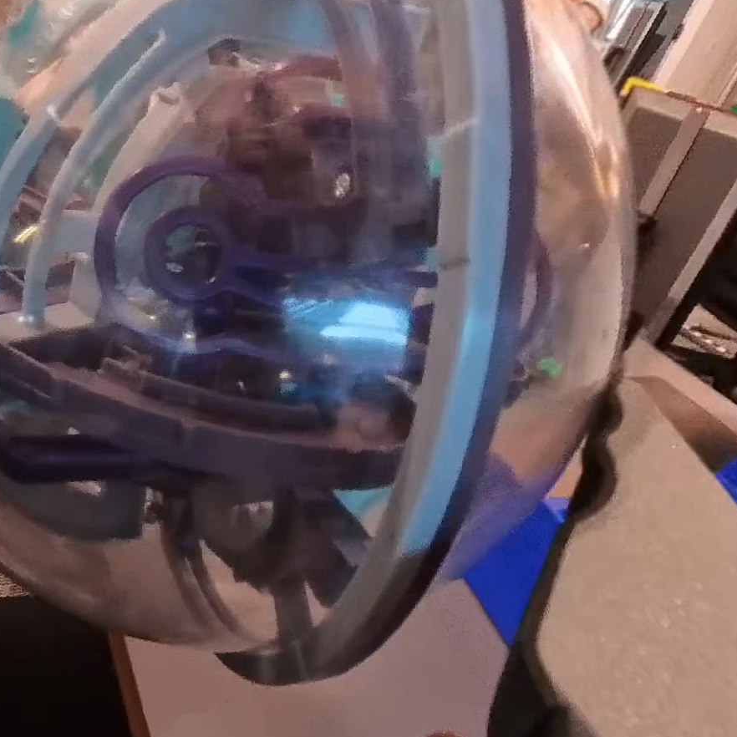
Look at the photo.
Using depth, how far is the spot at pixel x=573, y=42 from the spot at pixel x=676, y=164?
roughly 103.3 centimetres
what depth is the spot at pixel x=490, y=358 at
roughly 8.2 centimetres
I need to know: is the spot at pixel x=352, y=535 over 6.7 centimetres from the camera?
yes
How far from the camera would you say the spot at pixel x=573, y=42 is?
roughly 11.4 centimetres
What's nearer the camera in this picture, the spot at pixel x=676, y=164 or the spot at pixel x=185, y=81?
the spot at pixel x=185, y=81
